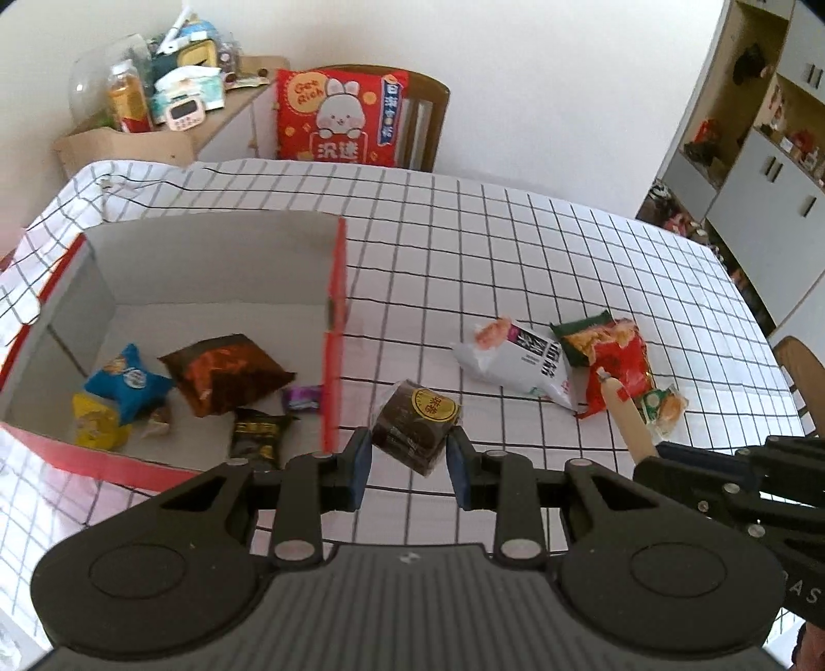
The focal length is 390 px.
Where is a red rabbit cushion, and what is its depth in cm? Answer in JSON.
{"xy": [333, 115], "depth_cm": 86.0}
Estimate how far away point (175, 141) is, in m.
0.491
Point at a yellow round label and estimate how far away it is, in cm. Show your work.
Pixel: (433, 406)
Endpoints: (412, 397), (455, 416)
Size in the image = √((455 − 412)² + (416 − 397)²) = 47 px
Actual size ≈ 1.8 cm
Depth = focal length × actual size ÷ size in the image = 390 × 1.8 ÷ 47 = 14.9 cm
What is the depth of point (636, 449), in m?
0.153
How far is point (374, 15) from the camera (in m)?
0.754
